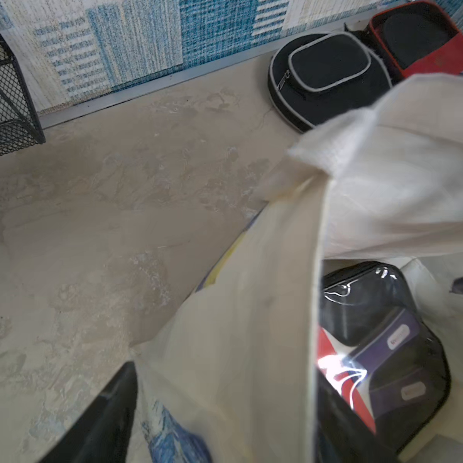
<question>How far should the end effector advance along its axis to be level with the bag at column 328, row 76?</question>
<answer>398 millimeters</answer>
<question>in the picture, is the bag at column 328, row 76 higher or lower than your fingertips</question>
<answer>Higher</answer>
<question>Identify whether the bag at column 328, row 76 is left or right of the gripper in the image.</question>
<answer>Right</answer>
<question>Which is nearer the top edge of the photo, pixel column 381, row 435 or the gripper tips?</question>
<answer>The gripper tips</answer>
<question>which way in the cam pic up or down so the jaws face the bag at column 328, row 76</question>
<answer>Up</answer>
